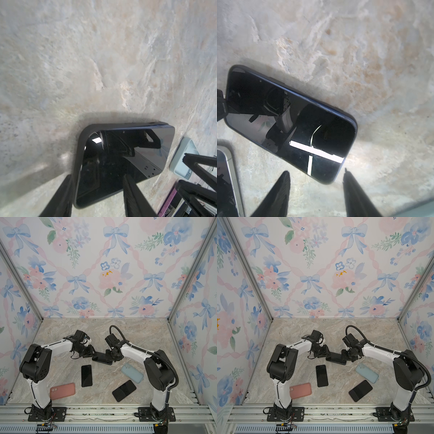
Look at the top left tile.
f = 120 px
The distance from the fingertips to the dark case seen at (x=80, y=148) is 3 cm.
